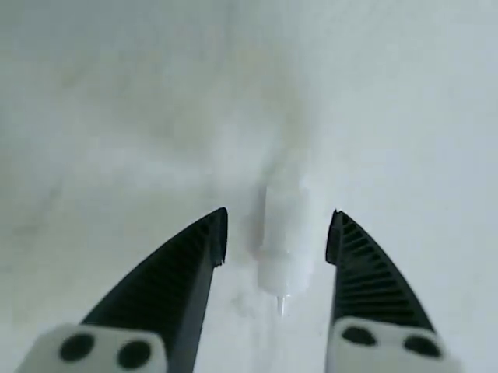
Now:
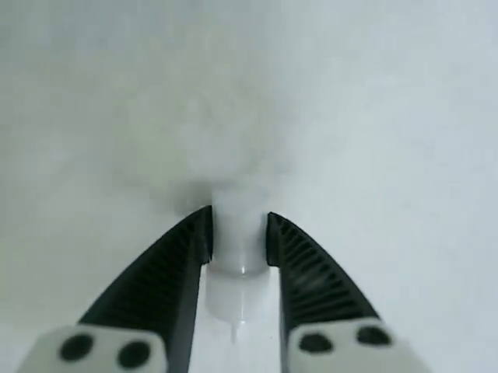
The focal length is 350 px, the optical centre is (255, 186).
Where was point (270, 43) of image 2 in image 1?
[292, 67]
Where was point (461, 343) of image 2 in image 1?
[463, 325]
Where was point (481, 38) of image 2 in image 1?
[474, 56]
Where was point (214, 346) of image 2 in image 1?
[244, 324]
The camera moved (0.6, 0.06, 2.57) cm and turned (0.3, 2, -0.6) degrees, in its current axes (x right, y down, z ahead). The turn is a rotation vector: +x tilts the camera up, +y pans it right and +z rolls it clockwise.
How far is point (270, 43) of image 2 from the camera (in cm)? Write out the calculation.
Match in image 1: (292, 67)
Lens distortion: small
Corrected for the turn = (292, 67) rotated by (-0.3, -2, 0.6) degrees = (281, 70)
Shift in y = 70 − 43 = 27 px
Pixels from centre = 70 − 186 = -116 px
Depth = (focal length × move down − pixels from centre × move ahead) / shift = (350 × 0.06 − (-116) × 2.57) / 27 = (21 − (-298.12)) / 27 = 319.12 / 27 = 11.8 cm
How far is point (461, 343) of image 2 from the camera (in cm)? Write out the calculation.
Match in image 1: (463, 325)
Lens distortion: small
Corrected for the turn = (463, 325) rotated by (-0.3, -2, 0.6) degrees = (446, 326)
Shift in y = 326 − 343 = -17 px
Pixels from centre = 326 − 186 = 140 px
Depth = (focal length × move down − pixels from centre × move ahead) / shift = (350 × 0.06 − 140 × 2.57) / (-17) = (21 − 359.8) / (-17) = -338.8 / (-17) = 19.9 cm
